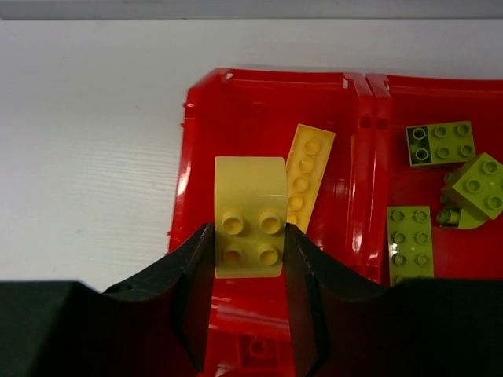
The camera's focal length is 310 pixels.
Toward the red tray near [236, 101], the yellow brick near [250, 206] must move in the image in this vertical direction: up.
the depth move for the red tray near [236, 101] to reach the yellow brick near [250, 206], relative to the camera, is closer
